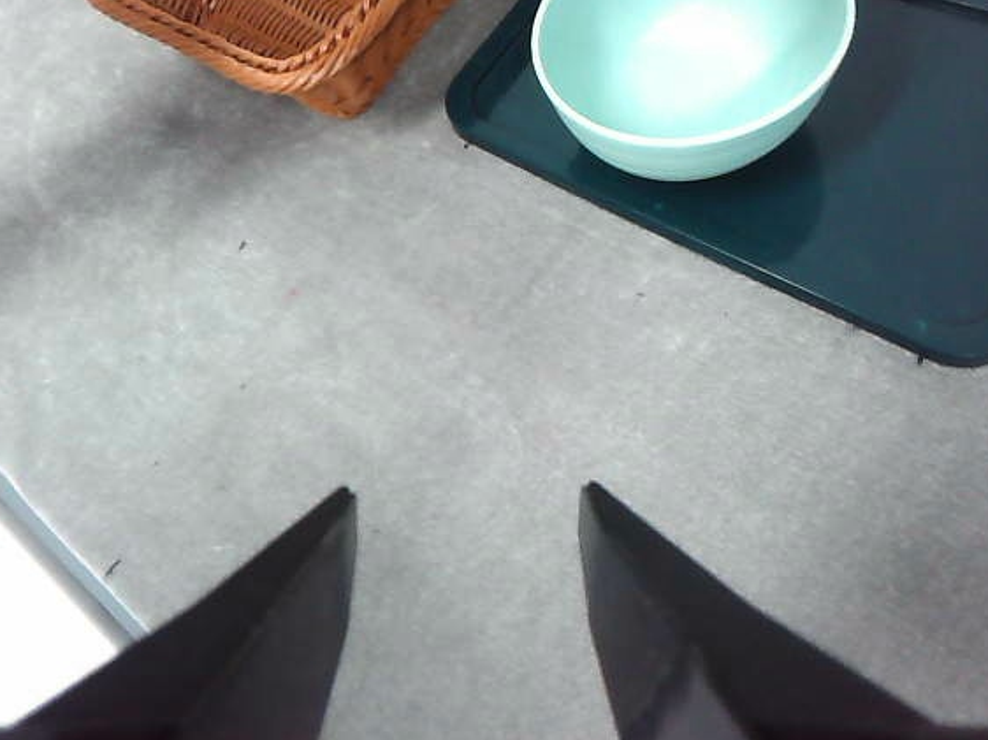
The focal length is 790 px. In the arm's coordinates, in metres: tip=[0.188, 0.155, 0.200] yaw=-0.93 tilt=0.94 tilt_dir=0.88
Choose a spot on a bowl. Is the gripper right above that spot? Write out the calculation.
Bowl: pixel (695, 44)
Spot straight below the gripper: (622, 664)
Gap right in the picture ≈ 0.061 m
Gap up in the picture ≈ 0.253 m
Picture right, in the arm's axes = (cos(yaw), sin(yaw)) = (cos(-0.93), sin(-0.93)) = (0.598, -0.802)
Picture up, in the arm's axes = (-sin(yaw), cos(yaw)) = (0.802, 0.598)
Move = gap right × picture right + gap up × picture up = 0.061 × (0.598, -0.802) + 0.253 × (0.802, 0.598) = (0.239, 0.102) m
Target = tip + move = (0.188, 0.155) + (0.239, 0.102) = (0.427, 0.257) m
Distance to move = √(0.239² + 0.102²) = 0.260 m
Lined up (within 0.02 m)? 0.260 ≥ 0.02, so no
